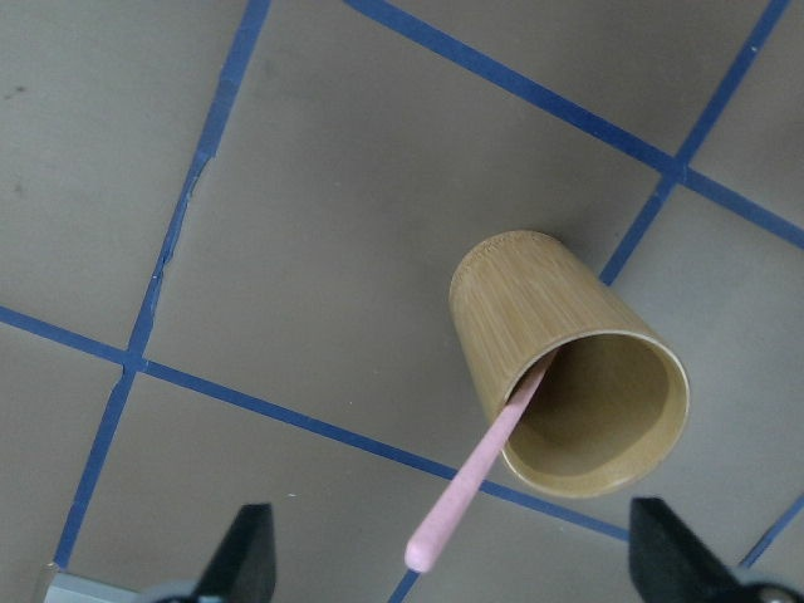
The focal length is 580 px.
1. Suppose a hand presses on the camera-view left side of the tan wooden cylinder near 604,420 and shoves it sideways; will the tan wooden cylinder near 604,420 go away from the gripper or toward the gripper?
Away from the gripper.
2. Would a small rightward step of the gripper, as seen by the wrist camera, shrink its side-to-side gap to the tan wooden cylinder near 604,420?
Yes.
